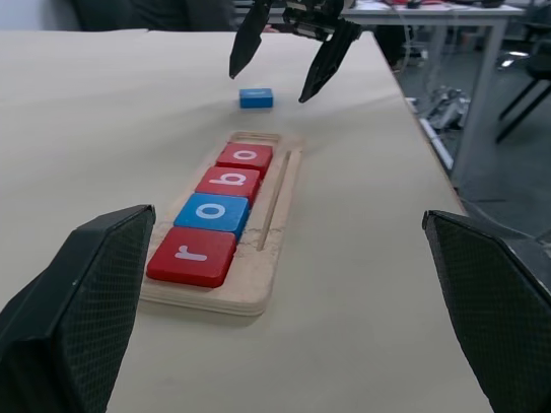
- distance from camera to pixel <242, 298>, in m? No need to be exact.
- Around 0.15 meters
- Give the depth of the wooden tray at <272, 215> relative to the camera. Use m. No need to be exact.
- Around 0.20 meters
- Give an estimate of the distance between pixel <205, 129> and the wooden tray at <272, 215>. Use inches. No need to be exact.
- Around 6 inches
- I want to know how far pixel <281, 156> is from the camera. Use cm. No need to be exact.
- Around 26 centimeters
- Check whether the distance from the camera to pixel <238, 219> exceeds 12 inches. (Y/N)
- N
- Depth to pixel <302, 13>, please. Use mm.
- Around 312 millimeters
